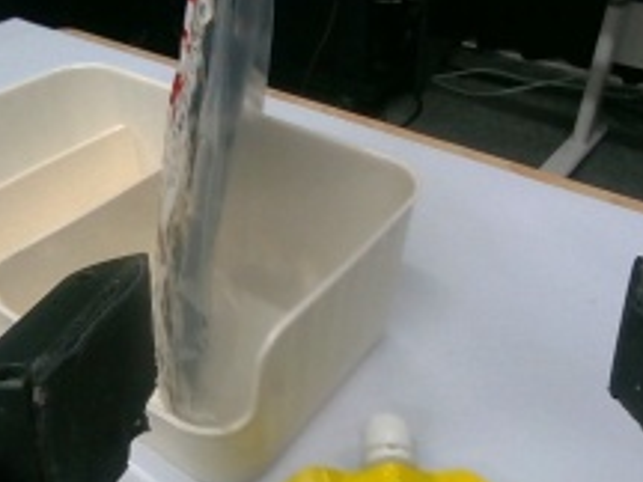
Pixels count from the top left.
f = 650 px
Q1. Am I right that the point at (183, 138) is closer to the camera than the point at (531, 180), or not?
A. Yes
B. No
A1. A.

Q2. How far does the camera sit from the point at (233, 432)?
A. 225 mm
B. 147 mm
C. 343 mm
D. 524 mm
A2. A.

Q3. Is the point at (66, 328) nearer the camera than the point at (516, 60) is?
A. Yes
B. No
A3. A.

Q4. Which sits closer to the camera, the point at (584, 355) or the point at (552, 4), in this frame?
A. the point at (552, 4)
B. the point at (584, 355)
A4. B.

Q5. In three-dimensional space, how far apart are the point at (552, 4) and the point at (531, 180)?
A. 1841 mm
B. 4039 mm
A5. A.

